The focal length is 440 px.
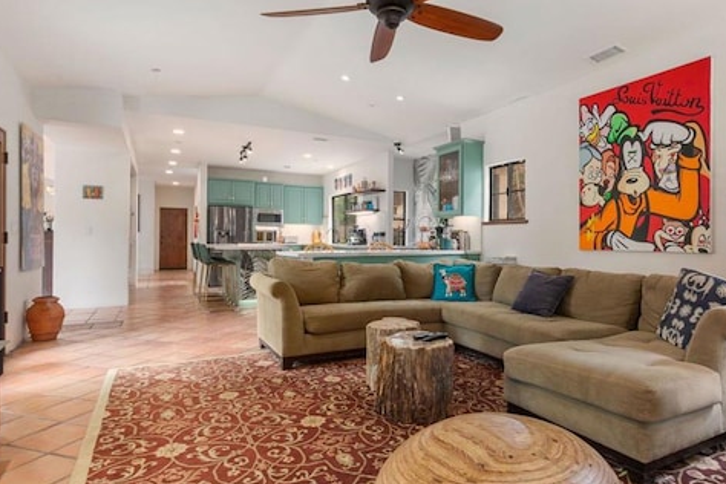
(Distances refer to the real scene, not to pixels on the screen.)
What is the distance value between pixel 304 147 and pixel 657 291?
246 inches

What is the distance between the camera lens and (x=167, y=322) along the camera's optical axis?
19.1 ft

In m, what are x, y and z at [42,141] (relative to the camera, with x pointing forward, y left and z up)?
(5.57, 3.69, 1.16)

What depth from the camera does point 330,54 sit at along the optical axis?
5078mm

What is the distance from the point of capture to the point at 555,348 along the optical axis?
7.78 feet

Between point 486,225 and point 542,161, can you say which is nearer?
point 542,161

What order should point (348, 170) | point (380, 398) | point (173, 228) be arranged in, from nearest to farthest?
point (380, 398) < point (348, 170) < point (173, 228)

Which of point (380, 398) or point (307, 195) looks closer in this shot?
point (380, 398)

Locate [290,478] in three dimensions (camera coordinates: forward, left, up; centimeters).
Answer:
(197, 31, -104)

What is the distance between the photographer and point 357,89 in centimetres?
579

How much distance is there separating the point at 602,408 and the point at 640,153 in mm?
2718

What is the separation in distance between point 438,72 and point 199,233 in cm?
711

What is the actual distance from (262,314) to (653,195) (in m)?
3.65

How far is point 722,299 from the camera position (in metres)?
2.30

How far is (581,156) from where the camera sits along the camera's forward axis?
14.1ft

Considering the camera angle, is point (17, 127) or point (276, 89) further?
point (276, 89)

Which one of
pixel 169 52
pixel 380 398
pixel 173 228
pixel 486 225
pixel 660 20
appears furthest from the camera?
pixel 173 228

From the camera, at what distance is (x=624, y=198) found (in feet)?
12.7

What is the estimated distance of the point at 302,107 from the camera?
6817 mm

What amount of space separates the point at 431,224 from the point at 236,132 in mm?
3383

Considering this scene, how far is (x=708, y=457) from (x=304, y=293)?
3.07m

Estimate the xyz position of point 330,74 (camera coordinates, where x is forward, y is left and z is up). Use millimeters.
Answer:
(5539, 383, 2050)

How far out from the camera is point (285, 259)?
166 inches
